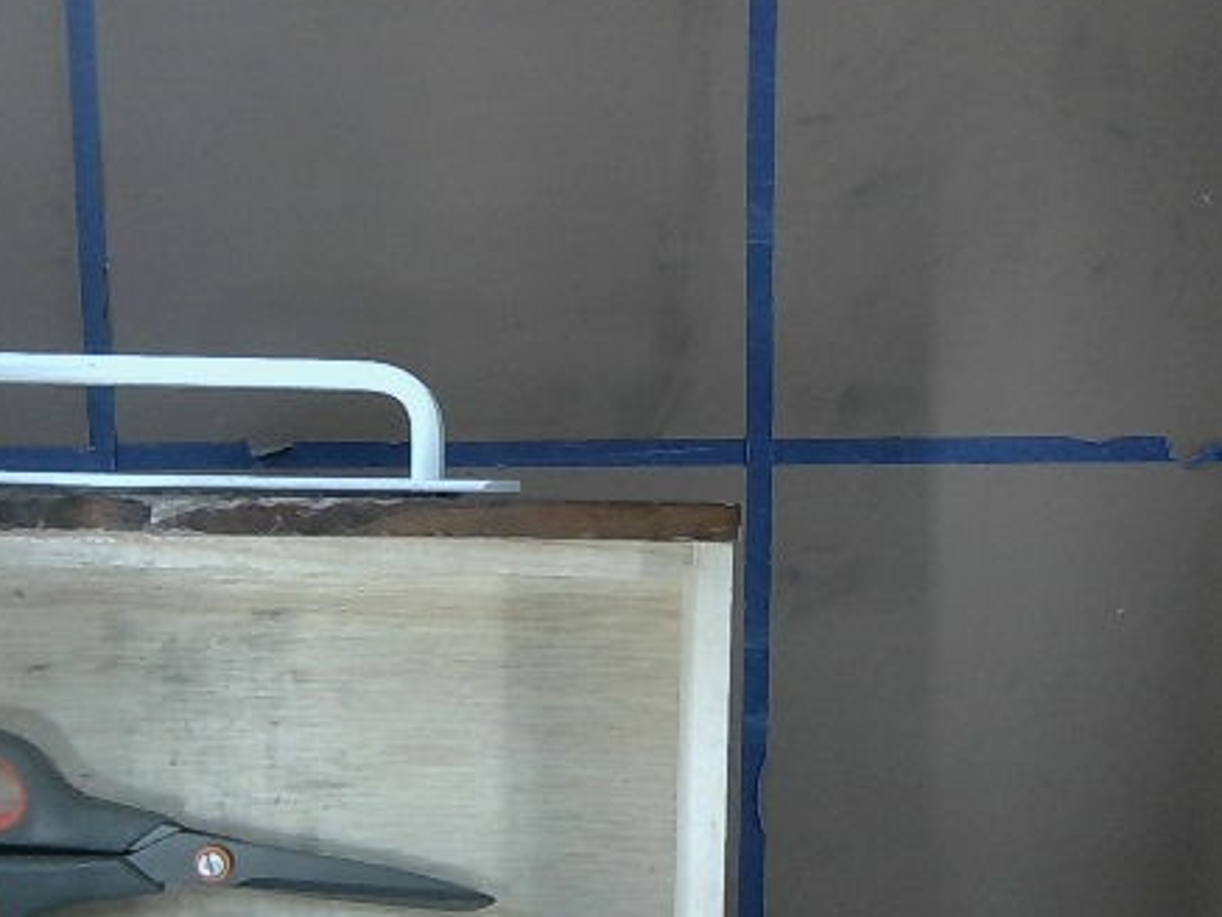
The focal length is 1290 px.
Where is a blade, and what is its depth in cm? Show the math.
Location: (191, 856)
Endpoints: (130, 853), (456, 883)
Size in pixels = √((456 − 130)² + (883 − 853)²) = 327 px
Real size ≈ 9.3 cm
Distance from the camera = focal length × real size ÷ size in pixels = 1290 × 9.3 ÷ 327 = 36.7 cm
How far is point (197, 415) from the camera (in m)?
0.48
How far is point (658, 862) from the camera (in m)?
0.38
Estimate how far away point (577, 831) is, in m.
0.38
